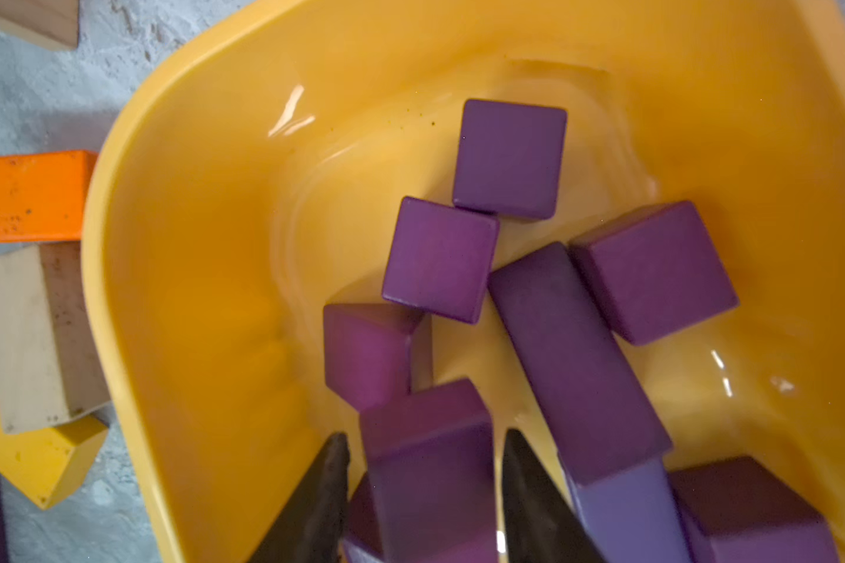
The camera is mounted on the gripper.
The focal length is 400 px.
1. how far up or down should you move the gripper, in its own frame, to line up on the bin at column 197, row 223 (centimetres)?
It's 3.7 cm up.
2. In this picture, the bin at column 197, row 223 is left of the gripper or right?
Confirmed: left.
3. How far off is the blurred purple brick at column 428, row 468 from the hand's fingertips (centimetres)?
My estimate: 1.0 cm.
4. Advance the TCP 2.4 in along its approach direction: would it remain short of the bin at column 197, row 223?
no
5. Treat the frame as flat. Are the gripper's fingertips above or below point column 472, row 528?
The gripper's fingertips appear above point column 472, row 528 in the frame.
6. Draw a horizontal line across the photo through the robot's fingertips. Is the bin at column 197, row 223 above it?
Yes.
